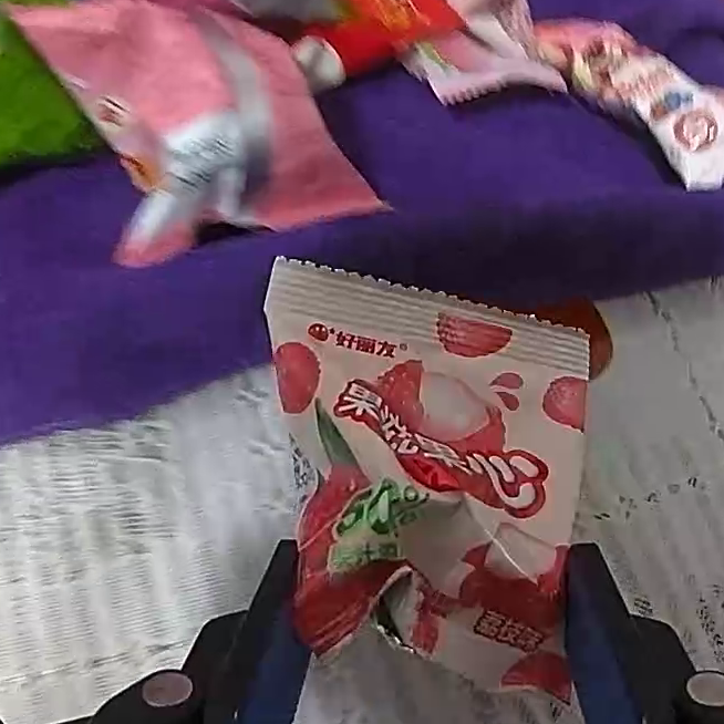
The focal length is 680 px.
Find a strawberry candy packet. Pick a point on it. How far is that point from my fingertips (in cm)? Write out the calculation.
Where the fingertips would meet: pixel (434, 563), depth ≈ 13.1 cm
Strawberry candy packet: pixel (433, 414), depth ≈ 11.9 cm
Ahead = object depth - fingertip depth = 11.9 - 13.1 = -1.2 cm
Right of the fingertips ≈ 0.0 cm
Down from the fingertips ≈ -3.0 cm
Total distance = sqrt(ahead^2 + right^2 + down^2) = sqrt((-1.2)^2 + 0.0^2 + (-3.0)^2) = 3.2 cm
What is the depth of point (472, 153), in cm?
21.3
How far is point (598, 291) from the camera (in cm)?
19.3
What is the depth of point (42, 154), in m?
0.17
